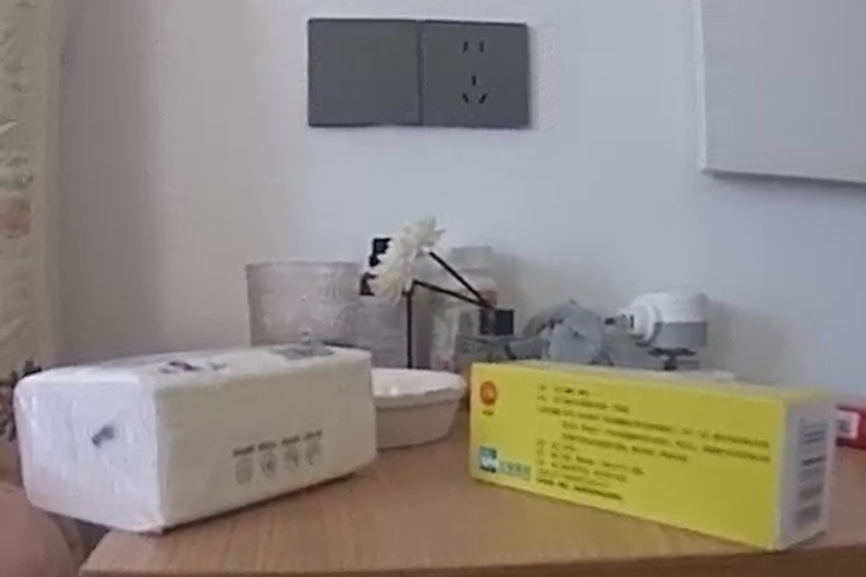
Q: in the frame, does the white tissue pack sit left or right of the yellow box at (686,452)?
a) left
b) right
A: a) left
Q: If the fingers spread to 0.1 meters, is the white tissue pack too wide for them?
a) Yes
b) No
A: b) No
